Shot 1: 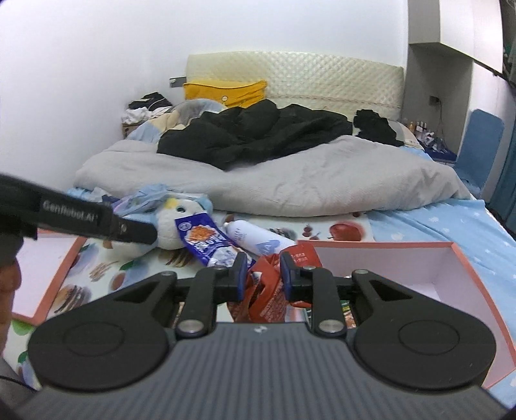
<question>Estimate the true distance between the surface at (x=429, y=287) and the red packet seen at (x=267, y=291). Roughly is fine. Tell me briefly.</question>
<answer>I get 48 cm.</answer>
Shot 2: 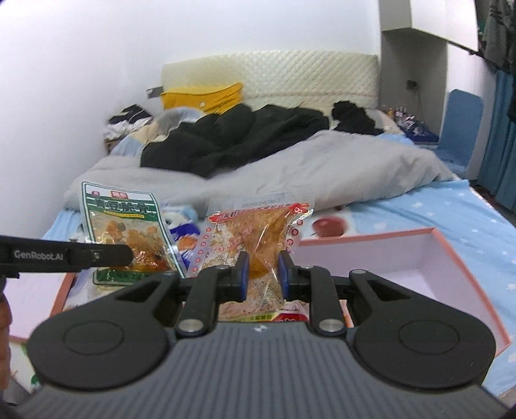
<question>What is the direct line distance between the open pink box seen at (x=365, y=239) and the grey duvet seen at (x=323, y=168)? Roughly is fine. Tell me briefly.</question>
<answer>My estimate is 35 cm.</answer>
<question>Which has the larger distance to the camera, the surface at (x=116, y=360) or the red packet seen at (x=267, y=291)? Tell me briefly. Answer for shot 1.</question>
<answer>That would be the red packet seen at (x=267, y=291).</answer>
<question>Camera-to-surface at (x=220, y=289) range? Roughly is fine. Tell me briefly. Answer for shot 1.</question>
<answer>Depth: 9 cm.</answer>
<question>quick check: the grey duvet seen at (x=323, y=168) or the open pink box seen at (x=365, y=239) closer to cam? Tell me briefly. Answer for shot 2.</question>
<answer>It's the open pink box.</answer>
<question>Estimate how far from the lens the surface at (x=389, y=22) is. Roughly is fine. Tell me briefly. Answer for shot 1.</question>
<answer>Roughly 136 cm from the viewpoint.</answer>
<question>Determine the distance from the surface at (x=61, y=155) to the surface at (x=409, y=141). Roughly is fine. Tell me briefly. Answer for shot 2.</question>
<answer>Roughly 214 cm.</answer>
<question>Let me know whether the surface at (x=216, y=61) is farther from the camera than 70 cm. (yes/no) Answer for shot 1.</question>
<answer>Yes.</answer>
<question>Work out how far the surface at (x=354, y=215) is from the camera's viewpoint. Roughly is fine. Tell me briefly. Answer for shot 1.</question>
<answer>Roughly 63 cm.</answer>
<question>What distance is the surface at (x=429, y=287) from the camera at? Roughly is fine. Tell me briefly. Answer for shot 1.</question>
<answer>I'd estimate 40 cm.</answer>
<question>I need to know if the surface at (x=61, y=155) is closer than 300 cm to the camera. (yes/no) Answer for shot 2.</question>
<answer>Yes.</answer>
